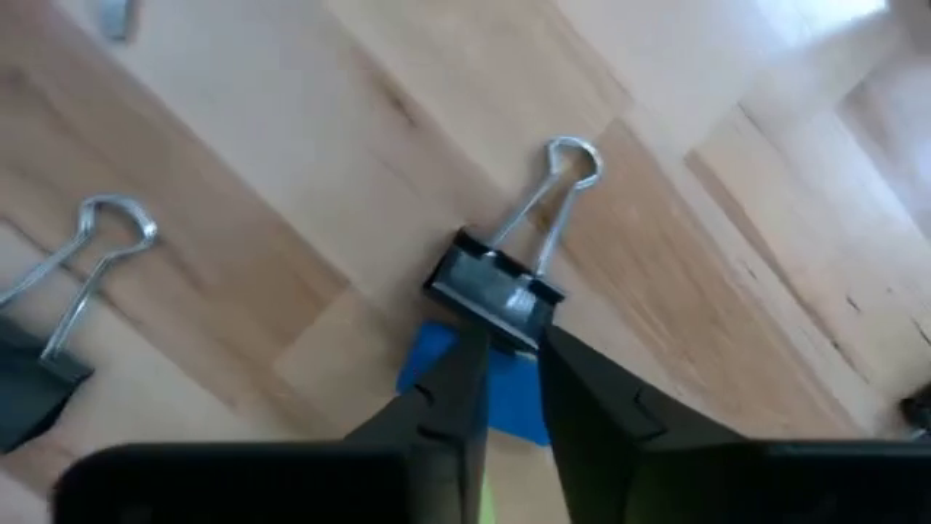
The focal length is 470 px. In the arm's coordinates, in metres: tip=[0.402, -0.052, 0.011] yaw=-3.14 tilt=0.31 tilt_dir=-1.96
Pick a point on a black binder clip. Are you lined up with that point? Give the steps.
Black binder clip: pixel (495, 286)
Where the gripper would land: (509, 331)
Error right in the picture ~ -0.003 m
Error up in the picture ~ 0.012 m
Picture right, in the arm's axes = (cos(yaw), sin(yaw)) = (cos(-3.14), sin(-3.14)) = (-1.000, -0.002)
Picture up, in the arm's axes = (-sin(yaw), cos(yaw)) = (0.002, -1.000)
Move = error right * picture right + error up * picture up = -0.003 * (-1.000, -0.002) + 0.012 * (0.002, -1.000) = (0.003, -0.012) m
New position = tip + move = (0.402, -0.052) + (0.003, -0.012) = (0.405, -0.064) m
Distance to move = sqrt(0.003**2 + (-0.012)**2) = 0.012 m
Lined up (within 0.02 m)? 0.012 < 0.02, so yes
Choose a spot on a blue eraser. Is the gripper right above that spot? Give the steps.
Blue eraser: pixel (517, 399)
Where the gripper would land: (509, 331)
Error right in the picture ~ 0.003 m
Error up in the picture ~ -0.018 m
Picture right, in the arm's axes = (cos(yaw), sin(yaw)) = (cos(-3.14), sin(-3.14)) = (-1.000, -0.002)
Picture up, in the arm's axes = (-sin(yaw), cos(yaw)) = (0.002, -1.000)
Move = error right * picture right + error up * picture up = 0.003 * (-1.000, -0.002) + (-0.018) * (0.002, -1.000) = (-0.003, 0.018) m
New position = tip + move = (0.402, -0.052) + (-0.003, 0.018) = (0.399, -0.034) m
Distance to move = sqrt((-0.003)**2 + 0.018**2) = 0.018 m
Lined up (within 0.02 m)? 0.018 < 0.02, so yes
